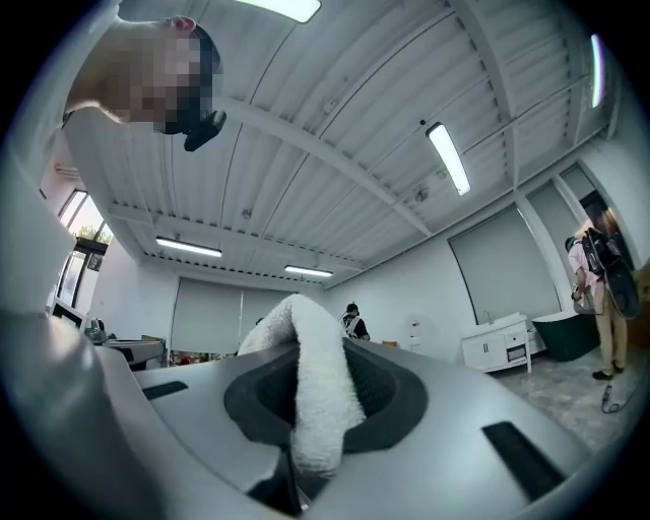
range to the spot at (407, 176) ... 191.1 centimeters
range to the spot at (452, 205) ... 246.0 centimeters
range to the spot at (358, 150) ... 156.8 centimeters
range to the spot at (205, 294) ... 362.7 centimeters
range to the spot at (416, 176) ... 190.7 centimeters
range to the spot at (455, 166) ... 132.6 centimeters
